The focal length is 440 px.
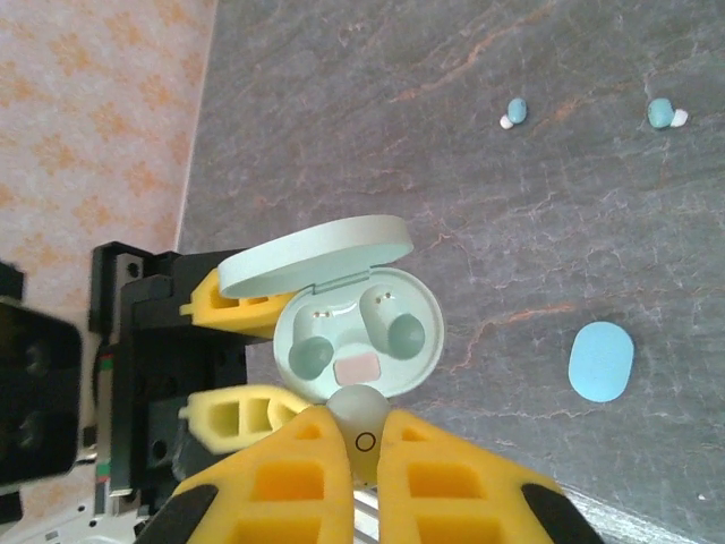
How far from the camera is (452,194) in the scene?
0.432m

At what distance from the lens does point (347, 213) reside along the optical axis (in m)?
0.505

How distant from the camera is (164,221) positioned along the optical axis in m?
0.760

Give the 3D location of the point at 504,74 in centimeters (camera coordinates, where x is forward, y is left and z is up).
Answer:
(41.4, -12.9, 18.2)

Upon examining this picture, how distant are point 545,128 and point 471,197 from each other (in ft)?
0.284

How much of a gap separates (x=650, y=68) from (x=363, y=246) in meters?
0.357

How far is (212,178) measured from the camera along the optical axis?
658 mm

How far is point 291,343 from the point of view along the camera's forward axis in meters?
0.150

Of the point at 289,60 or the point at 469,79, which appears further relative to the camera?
the point at 289,60

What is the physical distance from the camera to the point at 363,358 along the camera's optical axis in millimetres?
138

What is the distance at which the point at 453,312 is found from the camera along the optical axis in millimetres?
418

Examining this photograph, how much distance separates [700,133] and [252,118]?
1.692 ft

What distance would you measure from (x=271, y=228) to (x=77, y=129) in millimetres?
338

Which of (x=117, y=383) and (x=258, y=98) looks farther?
(x=258, y=98)

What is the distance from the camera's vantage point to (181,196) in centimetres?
70.7

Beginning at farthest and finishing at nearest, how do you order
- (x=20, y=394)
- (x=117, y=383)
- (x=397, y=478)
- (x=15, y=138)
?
1. (x=15, y=138)
2. (x=117, y=383)
3. (x=20, y=394)
4. (x=397, y=478)

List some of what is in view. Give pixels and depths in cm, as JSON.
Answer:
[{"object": "shut blue case", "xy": [600, 360], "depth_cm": 32.5}, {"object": "tabletop", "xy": [453, 227], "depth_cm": 42.8}]

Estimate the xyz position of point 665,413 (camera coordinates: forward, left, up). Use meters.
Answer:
(0.317, -0.216, -0.105)
